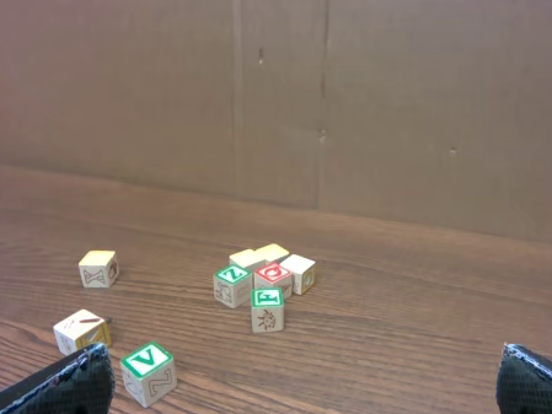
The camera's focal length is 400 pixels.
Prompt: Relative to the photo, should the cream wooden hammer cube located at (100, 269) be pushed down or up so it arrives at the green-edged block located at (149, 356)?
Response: down

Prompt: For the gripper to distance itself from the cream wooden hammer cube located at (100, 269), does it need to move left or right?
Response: right

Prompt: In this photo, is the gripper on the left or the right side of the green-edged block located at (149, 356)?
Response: right

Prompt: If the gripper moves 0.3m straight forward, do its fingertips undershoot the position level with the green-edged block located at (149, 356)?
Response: no

